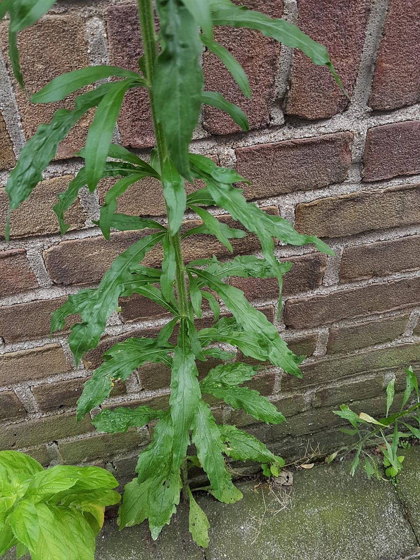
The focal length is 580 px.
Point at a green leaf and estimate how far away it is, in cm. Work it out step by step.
Position in the image: (47, 146)
Edge pixels: (9, 205), (104, 83)
Span in pixels = sqrt((104 - 9)**2 + (205 - 83)**2) = 155 px
Actual span ~ 9.5 cm
Depth = focal length * actual span / span in pixels = 580 * 9.5 / 155 = 35.5 cm
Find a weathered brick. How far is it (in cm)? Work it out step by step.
Position in the image: (105, 252)
Edge pixels: (46, 264), (278, 213)
Span in pixels = sqrt((278 - 46)**2 + (264 - 213)**2) = 238 px
Actual span ~ 22.1 cm
Depth = focal length * actual span / span in pixels = 580 * 22.1 / 238 = 53.9 cm
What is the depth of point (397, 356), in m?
0.715
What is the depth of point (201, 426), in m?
0.503
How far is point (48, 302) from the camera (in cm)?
55.7
